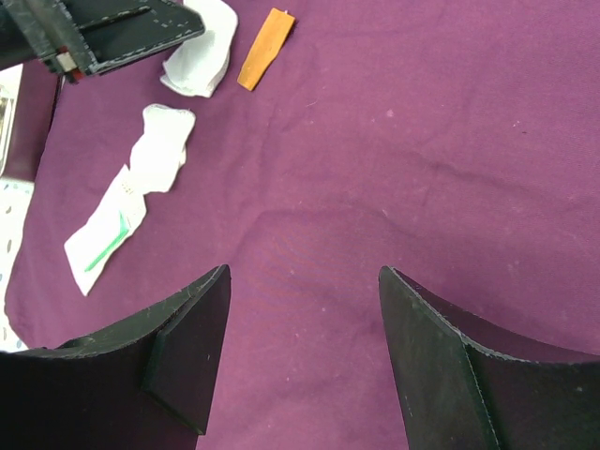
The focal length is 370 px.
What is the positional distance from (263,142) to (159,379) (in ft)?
0.66

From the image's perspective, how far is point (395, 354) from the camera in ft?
0.41

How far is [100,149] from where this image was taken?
360 millimetres

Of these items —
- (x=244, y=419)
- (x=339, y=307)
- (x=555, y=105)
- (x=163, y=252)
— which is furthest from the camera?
(x=163, y=252)

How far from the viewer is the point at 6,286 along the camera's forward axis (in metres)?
0.46

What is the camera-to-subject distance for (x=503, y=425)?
0.199ft

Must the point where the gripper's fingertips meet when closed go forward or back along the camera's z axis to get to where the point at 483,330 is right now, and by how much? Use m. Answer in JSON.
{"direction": "back", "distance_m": 0.067}

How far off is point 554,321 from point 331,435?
136 millimetres

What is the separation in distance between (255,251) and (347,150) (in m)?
0.09

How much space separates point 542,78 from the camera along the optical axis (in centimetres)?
17.4

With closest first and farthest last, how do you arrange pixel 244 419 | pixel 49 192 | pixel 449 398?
pixel 449 398 < pixel 244 419 < pixel 49 192

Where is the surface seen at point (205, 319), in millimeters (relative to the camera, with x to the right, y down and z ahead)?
(-32, 27, 114)

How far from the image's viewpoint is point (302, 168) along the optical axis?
240 millimetres

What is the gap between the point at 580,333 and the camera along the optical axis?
160 millimetres

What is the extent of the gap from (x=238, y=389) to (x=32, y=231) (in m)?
0.33

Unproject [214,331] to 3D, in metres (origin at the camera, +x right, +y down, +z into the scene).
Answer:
(-0.031, 0.034, 0.123)

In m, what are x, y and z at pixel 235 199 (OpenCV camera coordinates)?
(-0.052, -0.023, 0.267)

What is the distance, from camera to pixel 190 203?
291 mm

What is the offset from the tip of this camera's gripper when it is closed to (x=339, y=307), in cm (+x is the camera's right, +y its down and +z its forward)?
(2.1, 2.8, 7.0)

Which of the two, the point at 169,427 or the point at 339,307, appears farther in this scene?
the point at 339,307

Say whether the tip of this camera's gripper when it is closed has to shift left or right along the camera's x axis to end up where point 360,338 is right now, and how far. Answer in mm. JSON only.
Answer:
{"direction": "right", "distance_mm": 32}

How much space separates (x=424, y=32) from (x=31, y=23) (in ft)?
0.73

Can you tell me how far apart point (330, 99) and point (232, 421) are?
0.741 ft

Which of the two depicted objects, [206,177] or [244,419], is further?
[206,177]

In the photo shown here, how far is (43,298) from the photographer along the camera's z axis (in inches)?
15.53

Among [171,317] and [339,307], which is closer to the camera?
[171,317]

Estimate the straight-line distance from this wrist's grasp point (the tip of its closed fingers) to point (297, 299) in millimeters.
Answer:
89
